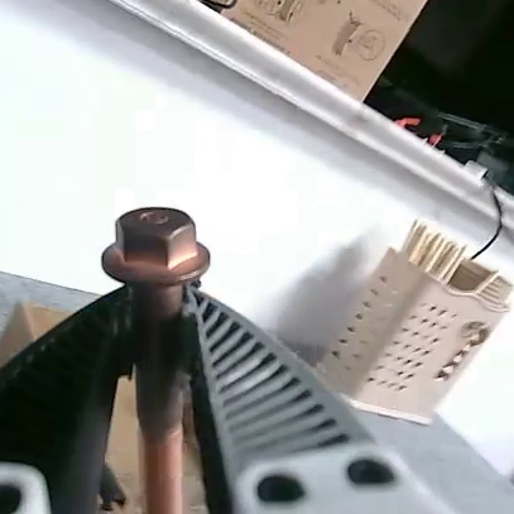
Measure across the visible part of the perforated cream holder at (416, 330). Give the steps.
Physical size ≈ 13.5 cm
Edges: (360, 297), (467, 364)
Apparent size = √((467 - 360)² + (364 - 297)²) = 126 px
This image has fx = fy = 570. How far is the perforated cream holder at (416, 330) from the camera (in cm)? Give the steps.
Distance = focal length · physical size / apparent size = 570 · 13.5 / 126 = 61.1 cm
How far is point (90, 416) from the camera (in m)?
0.095
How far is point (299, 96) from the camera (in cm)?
49.2
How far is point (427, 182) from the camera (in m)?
0.653
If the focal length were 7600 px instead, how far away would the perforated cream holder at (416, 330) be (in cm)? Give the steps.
Distance = focal length · physical size / apparent size = 7600 · 13.5 / 126 = 814.3 cm
